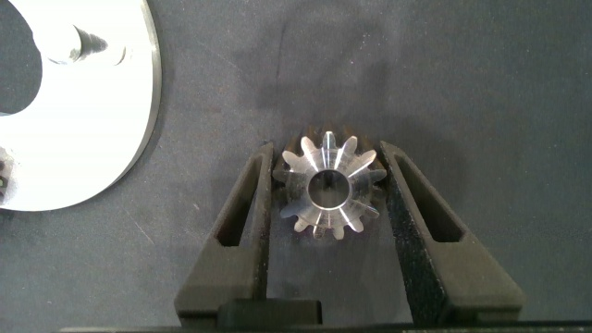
Estimate how far from the lens the spot at (102, 194) is. In millimeters, please. Answer: 142
Tell me the distance from the viewpoint to the spot at (501, 271). In millimeters, please. Answer: 68
Give me the depth of the spot at (434, 283). In millimeters, please. Answer: 69
Not the pixel distance, the real one: how far is the spot at (434, 283) from the spot at (564, 200), in millimeters? Answer: 108
How far from the camera would you say the spot at (450, 29) is, in millimeters? Answer: 114
